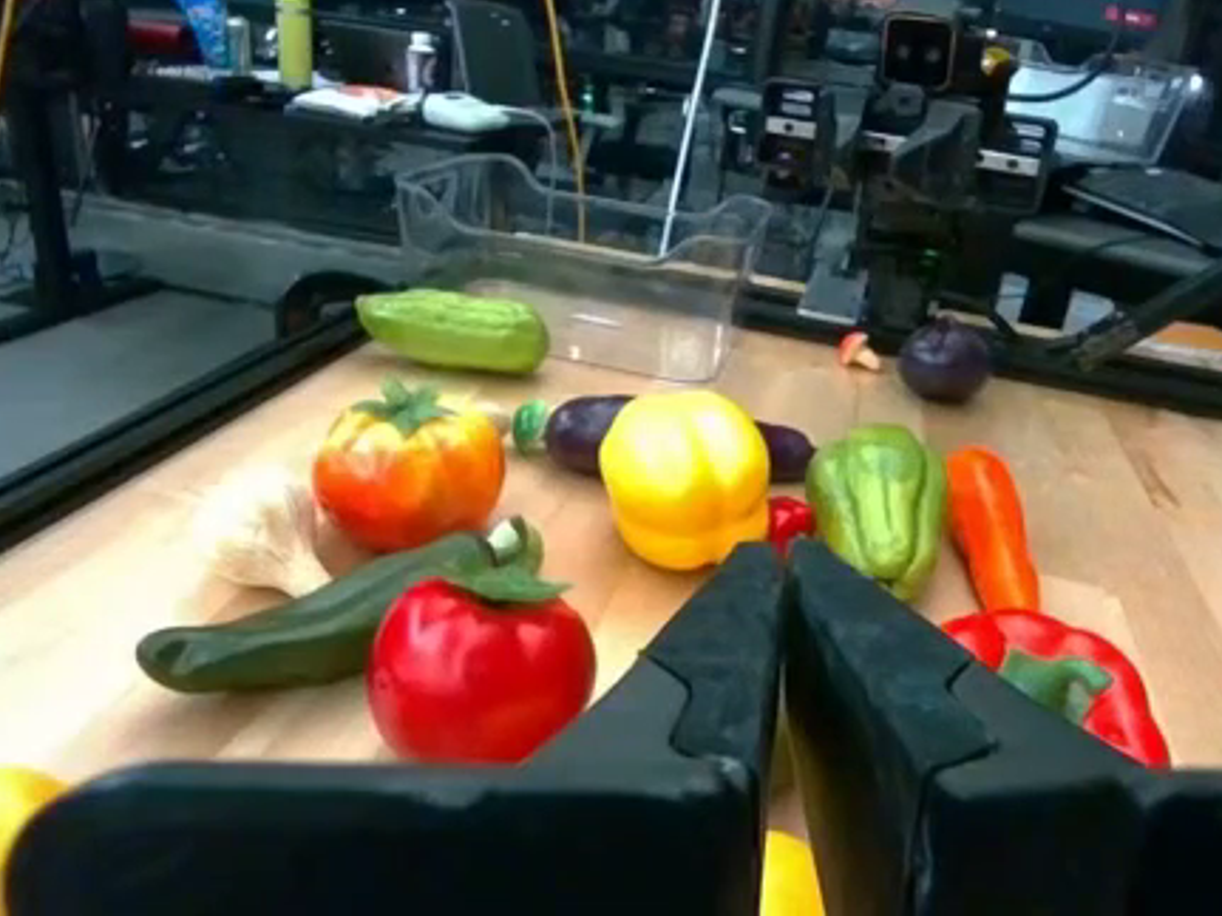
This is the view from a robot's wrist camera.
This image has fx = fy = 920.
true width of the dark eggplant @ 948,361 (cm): 6.3
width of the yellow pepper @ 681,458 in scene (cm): 7.3
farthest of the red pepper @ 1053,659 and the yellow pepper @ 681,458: yellow pepper
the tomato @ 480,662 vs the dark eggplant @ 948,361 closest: tomato
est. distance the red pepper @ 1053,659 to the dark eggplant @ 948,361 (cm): 40.0
